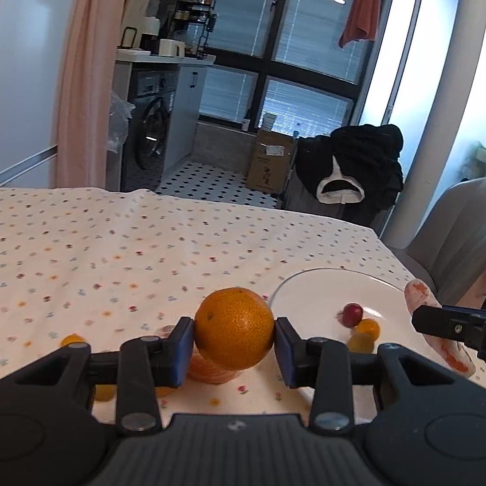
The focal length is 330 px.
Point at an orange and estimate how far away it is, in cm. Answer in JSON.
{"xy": [233, 327], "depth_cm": 13.7}
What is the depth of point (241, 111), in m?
2.662
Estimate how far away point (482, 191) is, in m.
0.926
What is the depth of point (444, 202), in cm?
107.5
